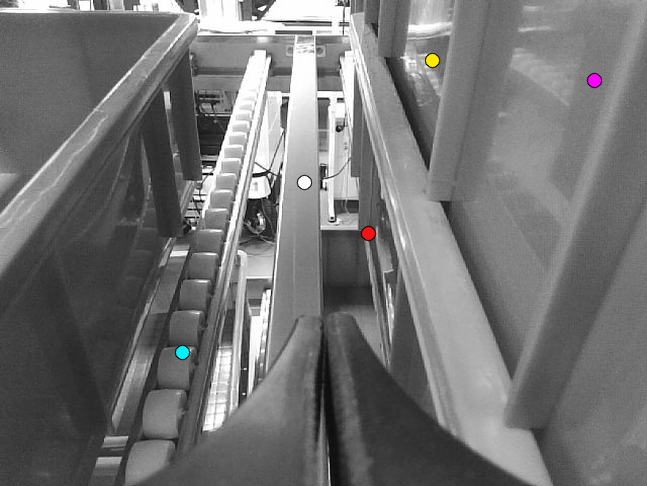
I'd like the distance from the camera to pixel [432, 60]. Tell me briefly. From the viewpoint of this photo, pixel [432, 60] is 251 mm away.
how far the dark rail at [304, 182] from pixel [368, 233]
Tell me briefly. The dark rail at [304, 182] and pixel [368, 233] are 88 mm apart.
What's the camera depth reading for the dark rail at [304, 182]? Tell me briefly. Looking through the camera, the dark rail at [304, 182] is about 527 mm away.
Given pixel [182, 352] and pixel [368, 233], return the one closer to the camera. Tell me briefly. Pixel [182, 352] and pixel [368, 233] differ in depth, and the closer of them is pixel [182, 352].
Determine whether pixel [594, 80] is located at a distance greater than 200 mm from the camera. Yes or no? No
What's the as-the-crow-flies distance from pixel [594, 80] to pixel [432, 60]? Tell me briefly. The real-world distance between pixel [594, 80] and pixel [432, 60] is approximately 155 mm.
